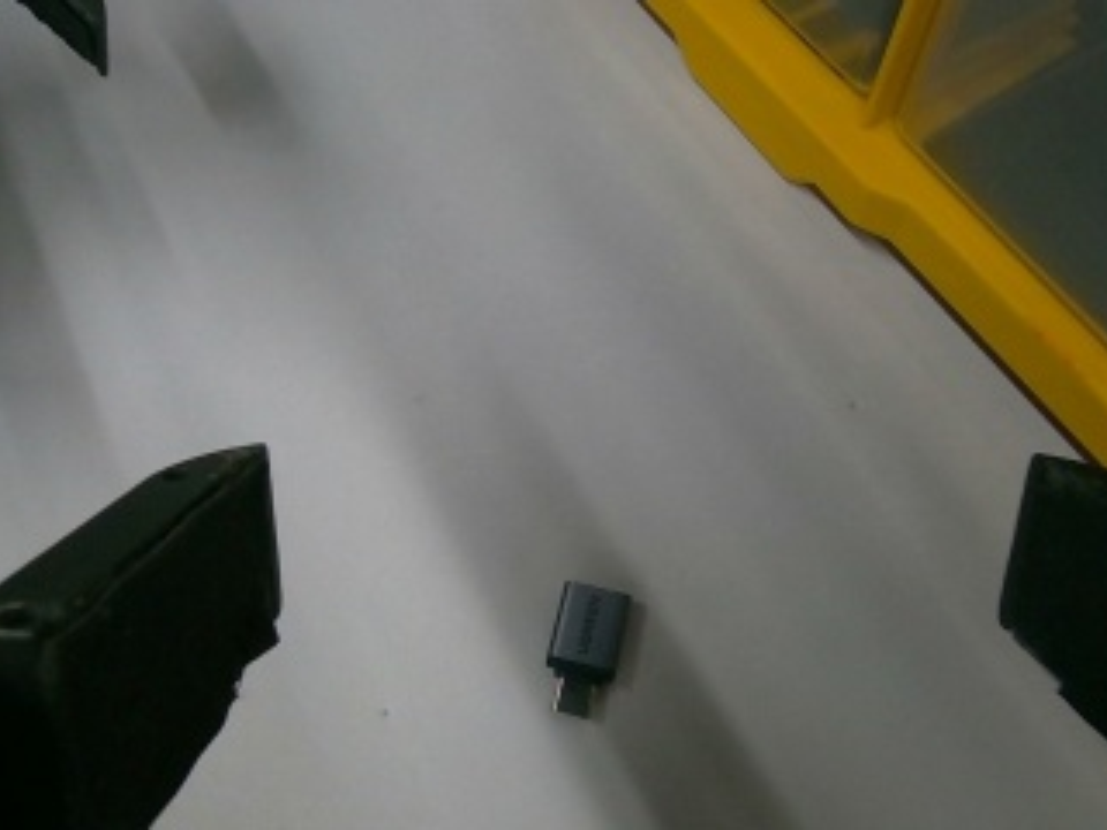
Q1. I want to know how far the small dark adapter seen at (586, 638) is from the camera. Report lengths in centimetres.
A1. 16cm

